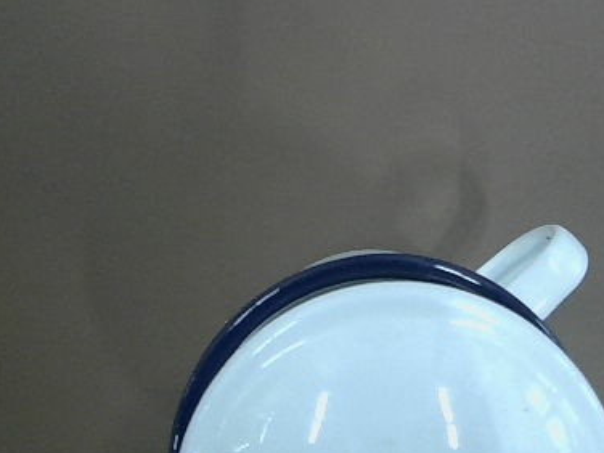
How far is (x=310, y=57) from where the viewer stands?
0.292m

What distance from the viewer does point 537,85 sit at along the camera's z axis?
0.288 metres

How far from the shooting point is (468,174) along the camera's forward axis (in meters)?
0.292

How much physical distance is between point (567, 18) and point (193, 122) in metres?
0.154

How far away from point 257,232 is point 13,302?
9.9 cm

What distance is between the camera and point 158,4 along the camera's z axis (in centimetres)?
29.4

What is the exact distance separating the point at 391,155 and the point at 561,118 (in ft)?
0.228

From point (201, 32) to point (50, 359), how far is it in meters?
0.141

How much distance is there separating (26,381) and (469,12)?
22.7cm

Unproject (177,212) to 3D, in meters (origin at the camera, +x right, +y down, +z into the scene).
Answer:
(-0.049, -0.006, 0.298)

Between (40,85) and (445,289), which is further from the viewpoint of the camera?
(40,85)

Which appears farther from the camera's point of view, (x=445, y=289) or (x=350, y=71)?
(x=350, y=71)

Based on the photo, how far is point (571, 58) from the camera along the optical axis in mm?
287

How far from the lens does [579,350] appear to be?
293 millimetres

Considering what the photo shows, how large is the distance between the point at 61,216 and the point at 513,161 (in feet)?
0.587

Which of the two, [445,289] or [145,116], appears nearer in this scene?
[445,289]

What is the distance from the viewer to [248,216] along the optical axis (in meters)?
0.297

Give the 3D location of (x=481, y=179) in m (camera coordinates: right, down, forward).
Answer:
(0.071, -0.019, 0.291)

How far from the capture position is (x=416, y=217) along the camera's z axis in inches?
11.57

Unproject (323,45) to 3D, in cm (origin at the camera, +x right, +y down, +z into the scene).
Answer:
(0.9, -7.2, 29.2)

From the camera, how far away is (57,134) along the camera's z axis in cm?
29.9
